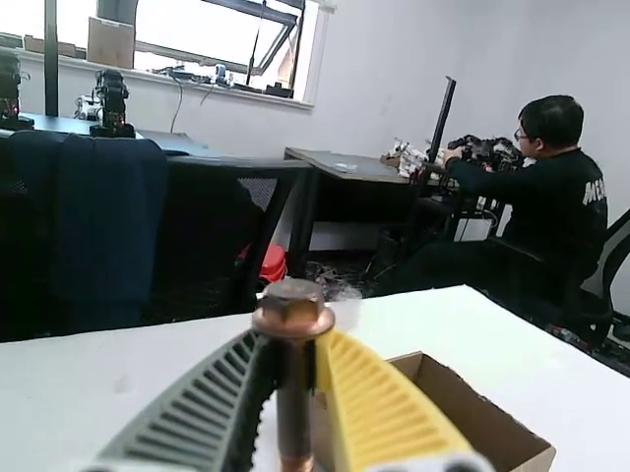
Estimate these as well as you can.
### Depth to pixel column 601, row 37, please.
224 centimeters, roughly.

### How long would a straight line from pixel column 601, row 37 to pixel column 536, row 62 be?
The distance is about 33 centimeters.

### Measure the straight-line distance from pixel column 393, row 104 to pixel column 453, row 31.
I'd say 56 centimeters.

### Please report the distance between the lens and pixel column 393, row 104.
It's about 258 centimeters away.

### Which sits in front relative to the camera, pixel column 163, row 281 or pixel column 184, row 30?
The nearer one is pixel column 163, row 281.

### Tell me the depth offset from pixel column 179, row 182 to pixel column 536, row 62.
Depth difference is 192 centimeters.

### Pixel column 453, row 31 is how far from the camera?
About 261 centimeters from the camera.

